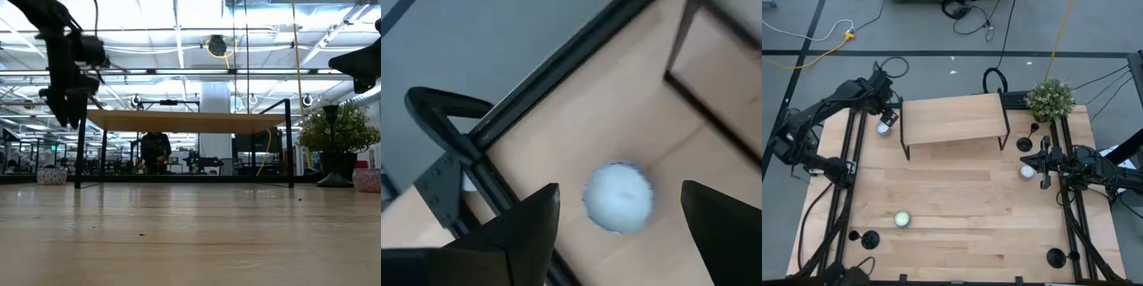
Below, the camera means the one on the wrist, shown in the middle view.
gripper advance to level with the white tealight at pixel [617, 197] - 0.086 m
